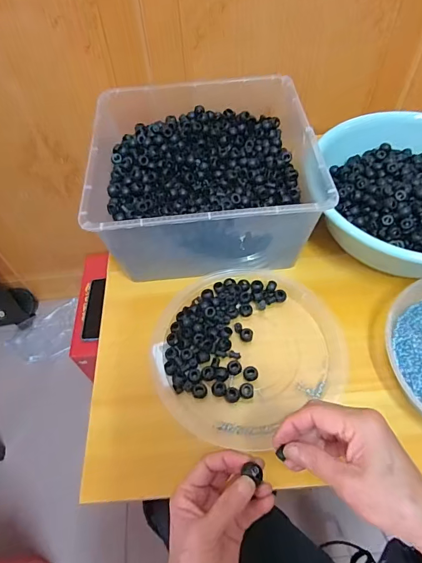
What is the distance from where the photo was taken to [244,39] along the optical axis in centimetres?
59.8

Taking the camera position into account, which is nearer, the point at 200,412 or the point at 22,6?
the point at 200,412

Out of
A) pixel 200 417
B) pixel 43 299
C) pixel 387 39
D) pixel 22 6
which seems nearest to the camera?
pixel 200 417

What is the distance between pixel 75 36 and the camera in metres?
0.575

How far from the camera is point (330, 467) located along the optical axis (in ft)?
0.915

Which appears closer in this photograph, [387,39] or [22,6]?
[22,6]

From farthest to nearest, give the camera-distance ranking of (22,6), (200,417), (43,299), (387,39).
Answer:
1. (43,299)
2. (387,39)
3. (22,6)
4. (200,417)

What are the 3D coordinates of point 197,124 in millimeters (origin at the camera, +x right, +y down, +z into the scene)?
(-22, -250, 604)

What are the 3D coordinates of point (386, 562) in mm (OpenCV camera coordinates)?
(137, 220, 299)

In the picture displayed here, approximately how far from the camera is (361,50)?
2.038 feet

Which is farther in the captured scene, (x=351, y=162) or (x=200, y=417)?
(x=351, y=162)

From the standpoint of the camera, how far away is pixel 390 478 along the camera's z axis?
0.859 feet

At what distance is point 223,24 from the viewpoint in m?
0.578

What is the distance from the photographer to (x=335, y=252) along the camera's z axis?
0.555 metres

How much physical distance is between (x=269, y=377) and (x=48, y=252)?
0.762m

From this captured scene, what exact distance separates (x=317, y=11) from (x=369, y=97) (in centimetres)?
17.8

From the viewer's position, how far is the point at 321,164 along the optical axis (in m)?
0.474

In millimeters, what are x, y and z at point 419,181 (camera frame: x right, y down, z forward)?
(304, -146, 556)

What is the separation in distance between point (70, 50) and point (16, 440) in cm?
84.4

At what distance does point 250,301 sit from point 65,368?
681mm

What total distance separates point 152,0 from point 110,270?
1.279 feet

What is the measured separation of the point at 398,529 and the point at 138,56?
0.673m

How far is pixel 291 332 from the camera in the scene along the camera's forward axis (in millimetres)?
500
